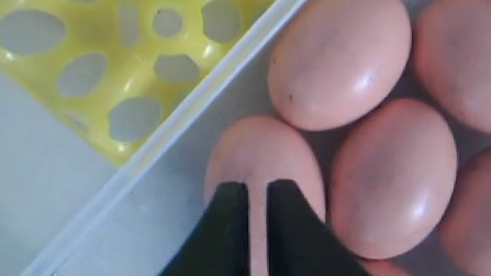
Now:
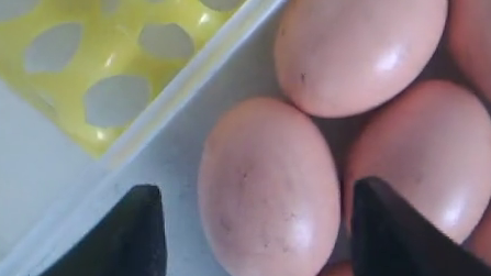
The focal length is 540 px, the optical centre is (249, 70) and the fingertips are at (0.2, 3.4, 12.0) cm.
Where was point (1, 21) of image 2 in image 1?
[37, 53]
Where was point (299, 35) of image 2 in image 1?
[287, 63]
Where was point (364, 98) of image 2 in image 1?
[342, 114]
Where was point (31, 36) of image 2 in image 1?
[62, 65]
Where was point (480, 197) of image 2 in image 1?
[442, 196]
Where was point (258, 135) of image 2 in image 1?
[254, 147]
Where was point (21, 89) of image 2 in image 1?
[55, 110]
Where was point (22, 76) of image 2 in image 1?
[56, 99]
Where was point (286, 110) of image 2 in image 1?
[277, 125]
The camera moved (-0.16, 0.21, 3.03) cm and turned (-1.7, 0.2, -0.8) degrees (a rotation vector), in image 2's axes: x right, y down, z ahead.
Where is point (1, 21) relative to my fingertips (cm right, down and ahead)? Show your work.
In image 1: (37, 53)
Lens distortion: small
With the camera's turn undone = (37, 53) rotated by (1.7, -0.2, 0.8) degrees = (35, 34)
Shift in x = 35 - 1 = 34 px
Pixels from centre = 35 - 249 = -214 px
Depth = (focal length * move right - pixels from centre * move ahead) / shift = (540 * (-0.16) - (-214) * 3.03) / 34 = (-86.4 - (-648.42)) / 34 = 562.02 / 34 = 16.5 cm
Right of the camera = (x - centre x) * depth / focal length = (1 - 249) * 16.5 / 540 = -7.6 cm
Down from the camera = (y - centre y) * depth / focal length = (21 - 70) * 16.5 / 540 = -1.5 cm
Offset = (right, down, depth) - fingertips = (-7.6, -1.5, 16.5) - (0.2, 3.4, 12.0) = (-7.8, -4.9, 4.5) cm
Would the fingertips close on that exact spot? no
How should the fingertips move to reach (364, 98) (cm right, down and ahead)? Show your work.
In image 1: (342, 114)
Lens distortion: small
With the camera's turn undone = (342, 114) rotated by (1.7, -0.2, 0.8) degrees = (339, 99)
Shift in x = 339 - 364 = -25 px
Pixels from centre = 339 - 249 = 90 px
Depth = (focal length * move right - pixels from centre * move ahead) / shift = (540 * (-0.16) - 90 * 3.03) / (-25) = (-86.4 - 272.7) / (-25) = -359.1 / (-25) = 14.4 cm
Right of the camera = (x - centre x) * depth / focal length = (364 - 249) * 14.4 / 540 = 3.1 cm
Down from the camera = (y - centre y) * depth / focal length = (98 - 70) * 14.4 / 540 = 0.7 cm
Offset = (right, down, depth) - fingertips = (3.1, 0.7, 14.4) - (0.2, 3.4, 12.0) = (2.9, -2.7, 2.4) cm
Would the fingertips close on that exact spot? no
